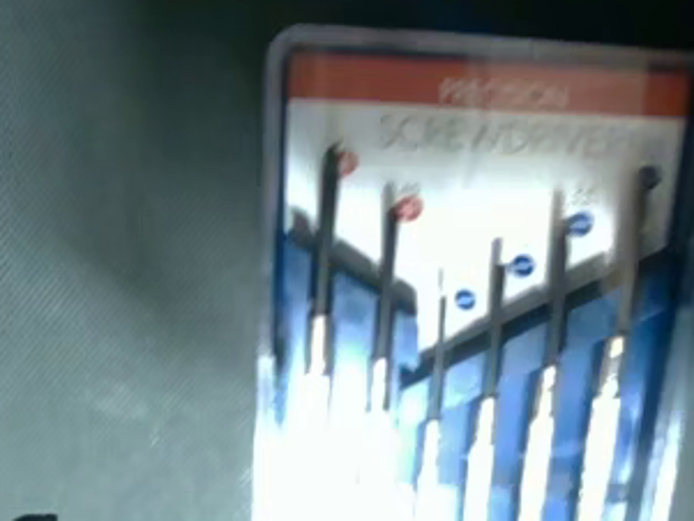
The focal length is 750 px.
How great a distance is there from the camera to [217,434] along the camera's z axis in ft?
0.45

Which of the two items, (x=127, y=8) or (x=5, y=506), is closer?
(x=127, y=8)

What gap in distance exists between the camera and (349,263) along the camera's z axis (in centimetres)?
12.6

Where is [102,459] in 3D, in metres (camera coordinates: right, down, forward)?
(-0.046, 0.038, 0.141)

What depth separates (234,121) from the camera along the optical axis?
0.13 meters

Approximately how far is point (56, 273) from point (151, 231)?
0.02m

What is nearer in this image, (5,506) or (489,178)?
(489,178)

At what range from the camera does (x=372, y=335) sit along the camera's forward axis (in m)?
0.13

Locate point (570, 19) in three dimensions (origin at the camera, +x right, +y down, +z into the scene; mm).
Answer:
(36, -38, 120)

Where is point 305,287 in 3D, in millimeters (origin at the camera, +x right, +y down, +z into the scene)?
(-7, 5, 128)

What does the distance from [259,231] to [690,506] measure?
0.308 ft

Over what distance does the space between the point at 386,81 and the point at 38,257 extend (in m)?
0.07

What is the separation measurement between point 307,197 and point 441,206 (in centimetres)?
2.2

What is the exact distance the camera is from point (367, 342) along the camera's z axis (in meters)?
0.13

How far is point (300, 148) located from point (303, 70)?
0.01 m

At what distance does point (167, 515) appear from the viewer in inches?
5.59

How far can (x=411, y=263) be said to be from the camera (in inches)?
4.94

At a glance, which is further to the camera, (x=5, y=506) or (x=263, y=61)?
(x=5, y=506)

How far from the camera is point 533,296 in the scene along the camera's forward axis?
0.413ft

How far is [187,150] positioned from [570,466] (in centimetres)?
8.7

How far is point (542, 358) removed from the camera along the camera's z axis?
12.8 centimetres
